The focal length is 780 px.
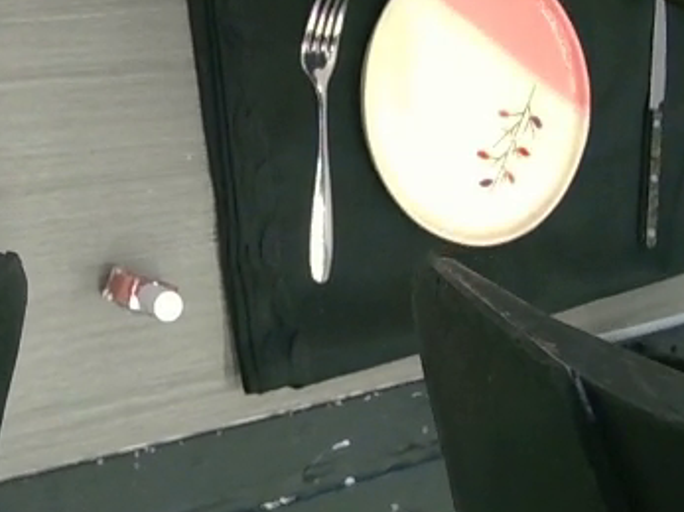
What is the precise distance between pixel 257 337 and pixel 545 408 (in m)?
0.406

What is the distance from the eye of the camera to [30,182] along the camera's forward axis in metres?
0.419

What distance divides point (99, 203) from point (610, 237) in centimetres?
41.9

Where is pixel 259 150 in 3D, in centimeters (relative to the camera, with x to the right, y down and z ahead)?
(-5.3, -6.7, 48.6)

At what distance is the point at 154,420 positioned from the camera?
47.6 centimetres

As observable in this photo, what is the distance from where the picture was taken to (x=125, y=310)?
0.458 meters

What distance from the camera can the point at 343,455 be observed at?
553mm

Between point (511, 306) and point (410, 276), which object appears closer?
point (511, 306)

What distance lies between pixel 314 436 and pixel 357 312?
0.088 metres

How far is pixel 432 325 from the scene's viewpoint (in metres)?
0.142

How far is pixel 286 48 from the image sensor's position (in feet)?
1.605

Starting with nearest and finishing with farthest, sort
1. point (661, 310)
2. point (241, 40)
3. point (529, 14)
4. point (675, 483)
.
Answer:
point (675, 483) → point (241, 40) → point (529, 14) → point (661, 310)

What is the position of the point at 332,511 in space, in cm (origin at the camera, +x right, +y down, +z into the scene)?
(-0.8, 17.3, 55.0)

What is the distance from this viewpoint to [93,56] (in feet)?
1.412

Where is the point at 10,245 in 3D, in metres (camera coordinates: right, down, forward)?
(-0.186, -0.005, 0.418)

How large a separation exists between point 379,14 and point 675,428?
486 millimetres

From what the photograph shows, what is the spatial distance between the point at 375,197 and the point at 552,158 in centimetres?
16.0

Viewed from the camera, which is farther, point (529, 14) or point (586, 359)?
point (529, 14)

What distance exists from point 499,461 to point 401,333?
1.466 feet

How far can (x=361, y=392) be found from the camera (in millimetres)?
557

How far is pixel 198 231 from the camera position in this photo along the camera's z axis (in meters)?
0.478

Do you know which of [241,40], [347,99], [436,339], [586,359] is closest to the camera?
[586,359]
